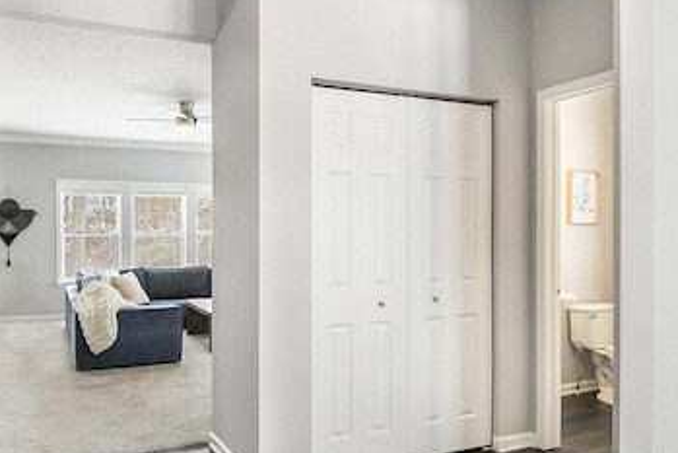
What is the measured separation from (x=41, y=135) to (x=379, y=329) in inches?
282

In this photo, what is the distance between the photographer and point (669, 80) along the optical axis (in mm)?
2606

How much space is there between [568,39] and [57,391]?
176 inches

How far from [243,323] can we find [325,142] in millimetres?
1039

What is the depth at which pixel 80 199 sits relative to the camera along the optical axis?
8.95 metres

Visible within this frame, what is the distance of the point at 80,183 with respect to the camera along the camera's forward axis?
888 cm

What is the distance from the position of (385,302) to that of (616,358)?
1.22 m

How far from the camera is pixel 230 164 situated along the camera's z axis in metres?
3.31

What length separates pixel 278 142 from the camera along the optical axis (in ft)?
9.68

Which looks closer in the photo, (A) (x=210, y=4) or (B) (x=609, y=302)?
(A) (x=210, y=4)

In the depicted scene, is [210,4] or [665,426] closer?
[665,426]

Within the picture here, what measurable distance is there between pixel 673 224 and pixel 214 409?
2.60m

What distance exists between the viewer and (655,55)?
2565mm

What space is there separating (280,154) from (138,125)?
5518 mm

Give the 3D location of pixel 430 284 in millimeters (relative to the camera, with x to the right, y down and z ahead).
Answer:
(517, 338, 3469)

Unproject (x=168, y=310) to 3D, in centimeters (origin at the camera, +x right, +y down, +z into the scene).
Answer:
(-167, 81, 573)

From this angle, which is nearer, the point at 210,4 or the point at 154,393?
the point at 210,4

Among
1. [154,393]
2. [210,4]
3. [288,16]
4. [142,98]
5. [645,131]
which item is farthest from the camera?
[142,98]

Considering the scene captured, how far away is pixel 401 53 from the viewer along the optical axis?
3.32 m

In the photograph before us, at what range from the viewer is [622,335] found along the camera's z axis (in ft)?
8.08

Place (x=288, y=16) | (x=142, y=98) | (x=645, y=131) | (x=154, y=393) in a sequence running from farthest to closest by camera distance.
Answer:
(x=142, y=98), (x=154, y=393), (x=288, y=16), (x=645, y=131)

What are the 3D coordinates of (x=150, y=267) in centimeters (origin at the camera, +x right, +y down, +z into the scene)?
(-289, 63, 898)

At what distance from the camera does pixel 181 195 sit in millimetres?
9632
